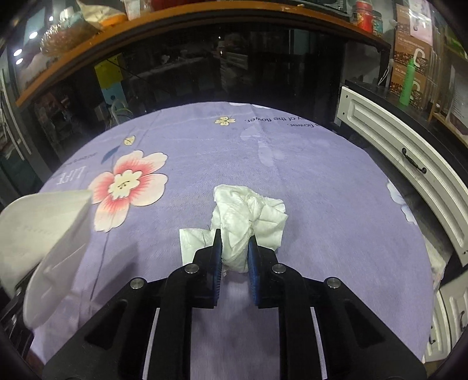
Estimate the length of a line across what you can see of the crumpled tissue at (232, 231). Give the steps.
Physical size ≈ 6.4 cm
Endpoints: (226, 268), (240, 185)
Size in the image = √((240 - 226)² + (268 - 185)²) = 84 px
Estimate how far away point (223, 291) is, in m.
0.133
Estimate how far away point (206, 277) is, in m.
0.073
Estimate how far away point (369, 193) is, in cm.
18.1
